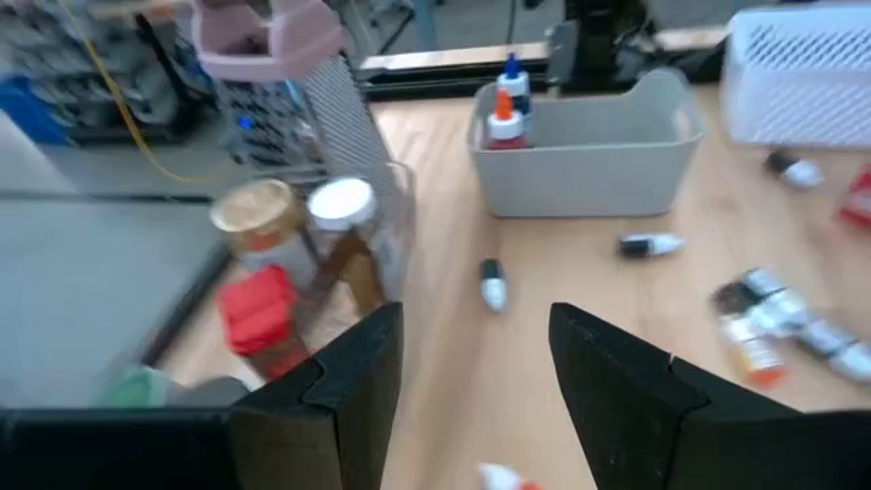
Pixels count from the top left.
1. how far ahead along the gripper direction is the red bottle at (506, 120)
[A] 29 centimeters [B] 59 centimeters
[A]
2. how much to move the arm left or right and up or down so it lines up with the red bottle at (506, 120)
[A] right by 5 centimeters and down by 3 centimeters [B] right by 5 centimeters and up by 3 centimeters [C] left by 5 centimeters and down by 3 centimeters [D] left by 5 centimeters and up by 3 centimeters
[B]
